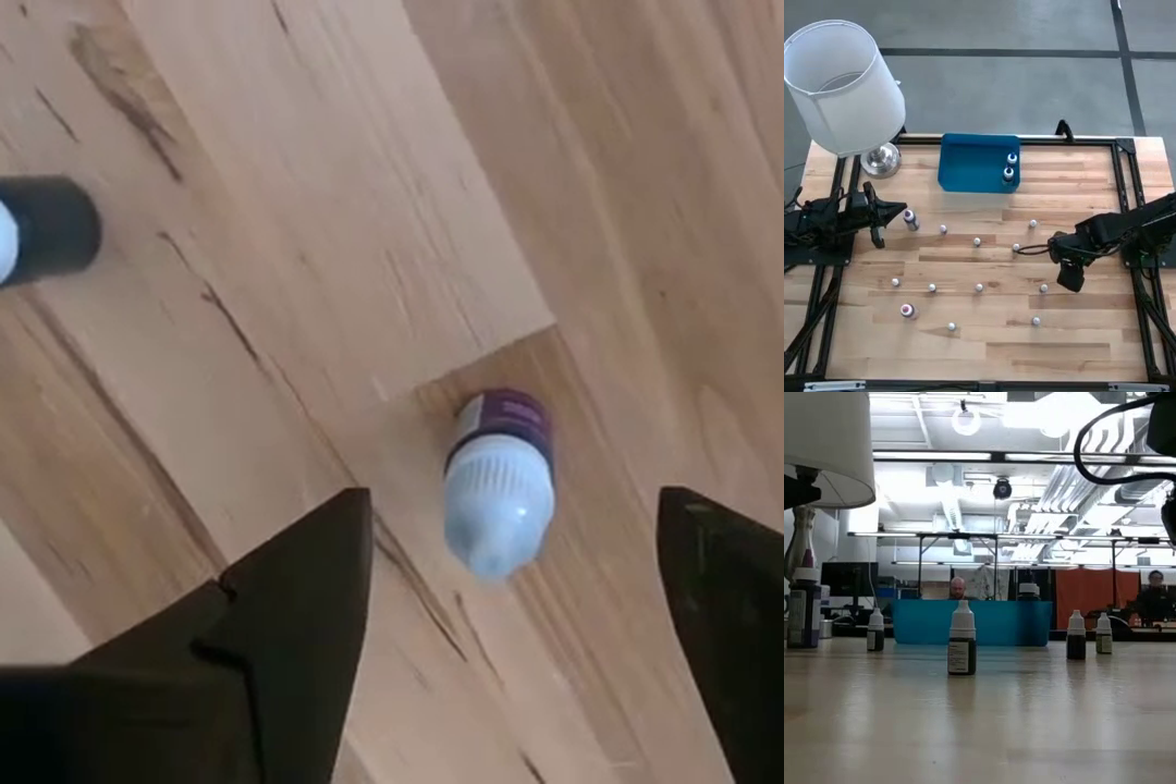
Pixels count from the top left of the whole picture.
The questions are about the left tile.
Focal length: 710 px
Question: Find the gripper displacement, left-right and up-down in the camera view, that aligns it with the purple-bodied food coloring bottle at 493,479.
Answer: left: 4 mm and up: 6 mm

